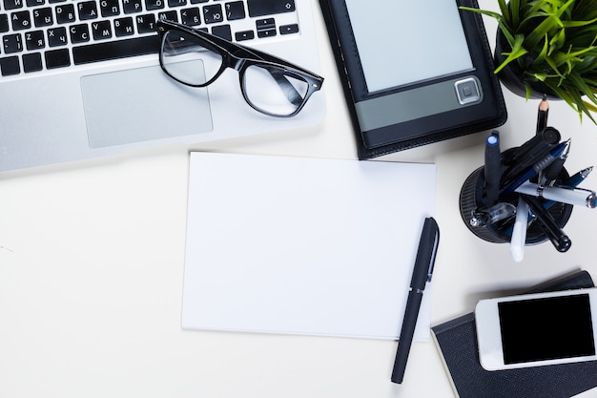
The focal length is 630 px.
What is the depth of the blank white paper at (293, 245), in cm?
73.9
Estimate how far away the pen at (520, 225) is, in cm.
62.4
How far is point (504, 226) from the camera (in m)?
0.685
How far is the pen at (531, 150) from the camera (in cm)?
61.2
